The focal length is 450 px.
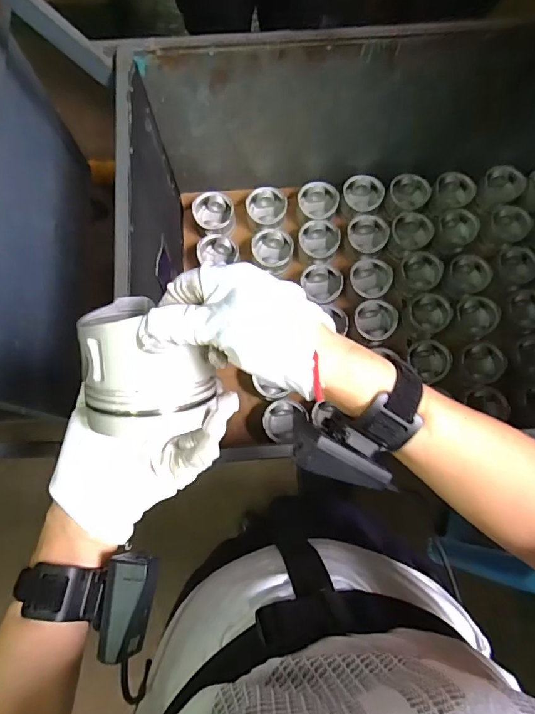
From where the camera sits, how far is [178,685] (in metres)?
0.33

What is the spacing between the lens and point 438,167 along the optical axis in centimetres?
111.1

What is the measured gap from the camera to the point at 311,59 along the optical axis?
844 millimetres

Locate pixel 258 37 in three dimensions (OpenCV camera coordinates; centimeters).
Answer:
(-1.6, -56.5, 79.5)

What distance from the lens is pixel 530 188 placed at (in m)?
1.17

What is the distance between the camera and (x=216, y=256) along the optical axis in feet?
3.77

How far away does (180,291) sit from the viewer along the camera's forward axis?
12.24 inches

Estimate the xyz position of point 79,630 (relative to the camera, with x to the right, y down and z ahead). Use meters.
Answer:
(-0.135, 0.197, 0.323)

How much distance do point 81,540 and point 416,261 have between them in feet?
3.32

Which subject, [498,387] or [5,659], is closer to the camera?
[5,659]

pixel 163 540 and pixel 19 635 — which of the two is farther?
pixel 163 540

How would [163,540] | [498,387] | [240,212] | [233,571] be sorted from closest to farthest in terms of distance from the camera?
[233,571], [498,387], [240,212], [163,540]

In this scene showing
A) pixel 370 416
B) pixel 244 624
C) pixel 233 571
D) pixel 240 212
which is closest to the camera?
pixel 370 416

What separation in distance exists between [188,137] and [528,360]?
0.93 meters

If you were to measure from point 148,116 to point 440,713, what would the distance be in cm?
99.7

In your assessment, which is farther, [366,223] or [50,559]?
[366,223]

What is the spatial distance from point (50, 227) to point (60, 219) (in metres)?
0.06

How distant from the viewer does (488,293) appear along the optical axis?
1093 millimetres

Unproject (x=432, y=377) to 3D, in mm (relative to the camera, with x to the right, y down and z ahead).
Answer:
(397, 50, 1072)

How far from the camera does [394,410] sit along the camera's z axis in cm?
28.1

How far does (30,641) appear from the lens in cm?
30.7

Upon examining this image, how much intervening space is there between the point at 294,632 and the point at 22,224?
897 millimetres
